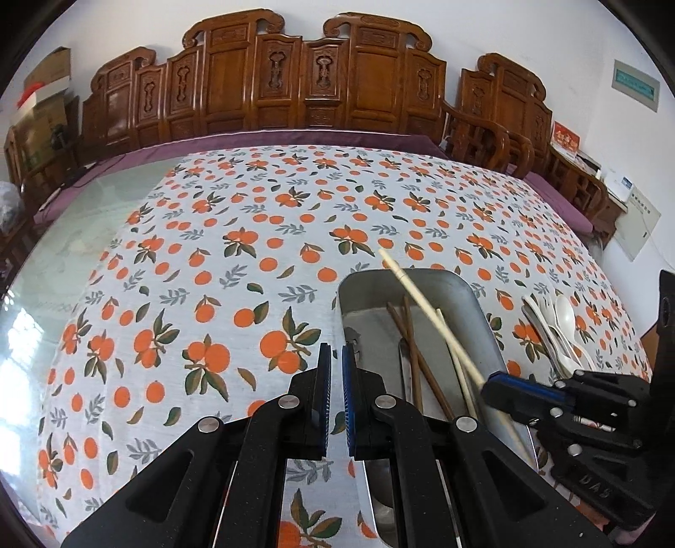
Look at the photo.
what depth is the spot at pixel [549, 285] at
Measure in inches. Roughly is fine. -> 12 inches.
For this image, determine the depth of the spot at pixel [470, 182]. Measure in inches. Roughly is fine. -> 20 inches.
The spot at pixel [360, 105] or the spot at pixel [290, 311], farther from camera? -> The spot at pixel [360, 105].
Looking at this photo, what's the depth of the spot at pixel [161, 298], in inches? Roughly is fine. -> 9 inches.
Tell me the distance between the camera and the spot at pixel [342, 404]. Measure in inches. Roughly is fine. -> 8 inches.
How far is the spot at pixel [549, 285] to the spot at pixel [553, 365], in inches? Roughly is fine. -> 6 inches.
